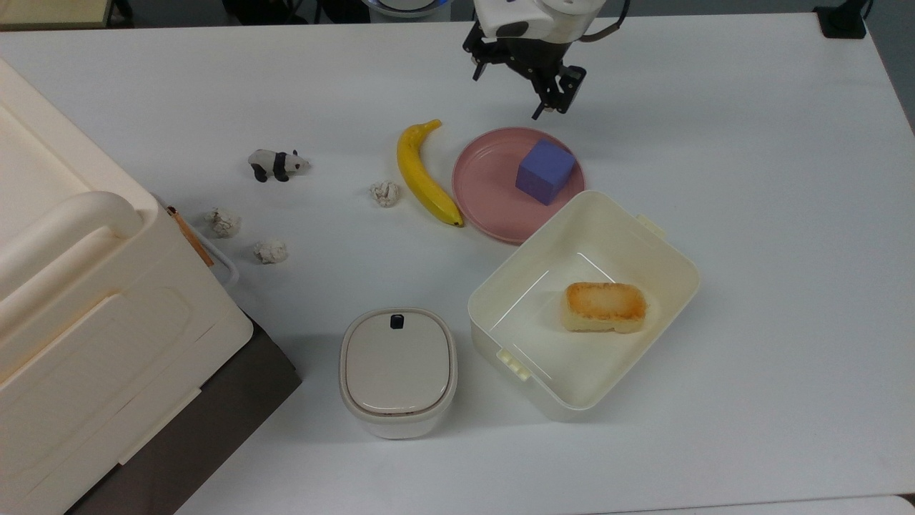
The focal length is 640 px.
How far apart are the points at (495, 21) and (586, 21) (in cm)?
9.2
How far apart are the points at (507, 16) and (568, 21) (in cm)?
6.1
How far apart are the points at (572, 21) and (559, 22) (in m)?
0.013
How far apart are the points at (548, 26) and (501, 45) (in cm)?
12.0
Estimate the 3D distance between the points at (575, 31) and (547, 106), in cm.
14.9
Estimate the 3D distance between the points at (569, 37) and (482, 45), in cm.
15.9
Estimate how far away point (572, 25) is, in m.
0.635
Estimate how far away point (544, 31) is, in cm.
64.2
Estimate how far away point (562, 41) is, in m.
0.678
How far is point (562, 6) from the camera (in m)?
0.609
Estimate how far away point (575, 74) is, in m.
0.739
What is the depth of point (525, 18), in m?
0.625
